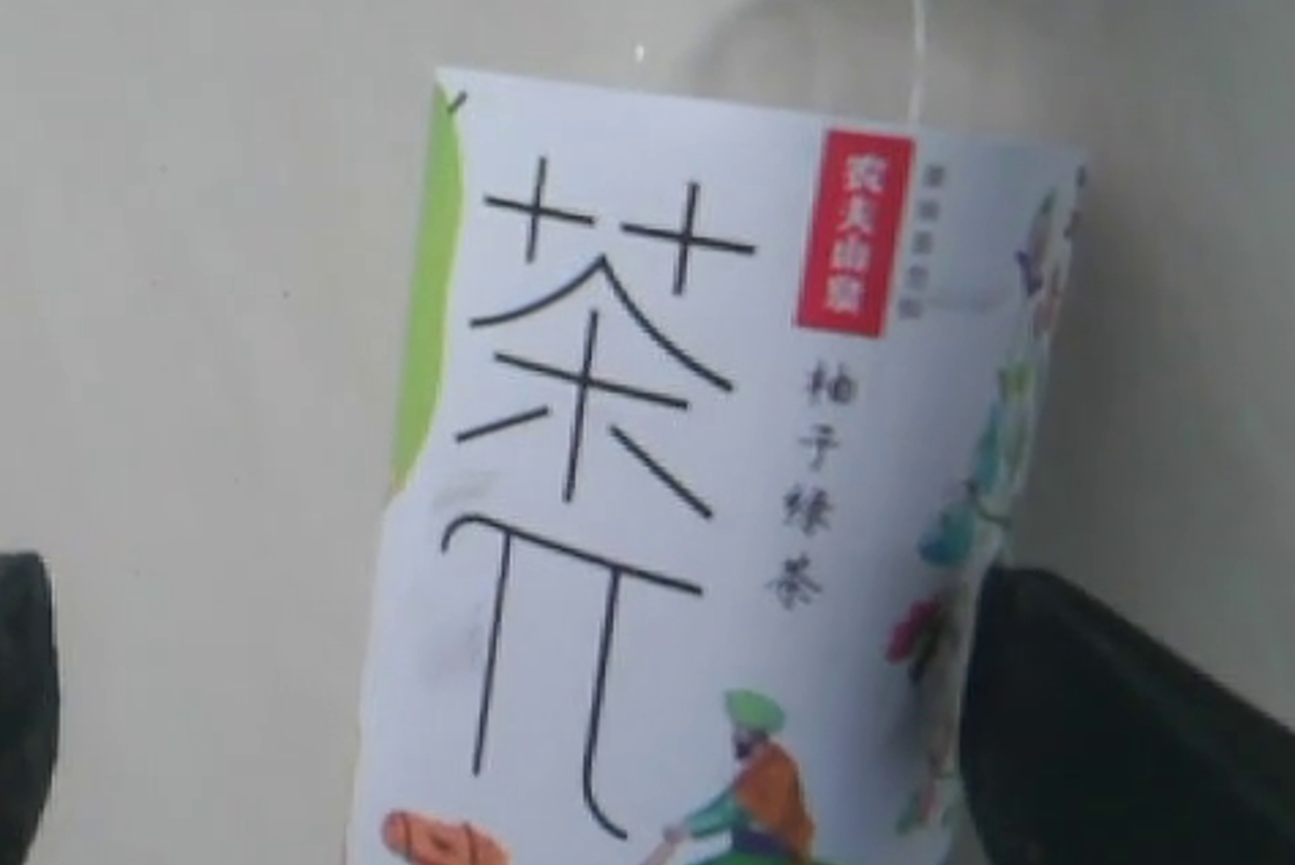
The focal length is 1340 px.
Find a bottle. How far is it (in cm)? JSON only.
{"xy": [756, 181], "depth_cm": 11.1}
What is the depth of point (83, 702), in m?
0.25
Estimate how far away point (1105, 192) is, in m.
0.15
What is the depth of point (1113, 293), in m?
0.15
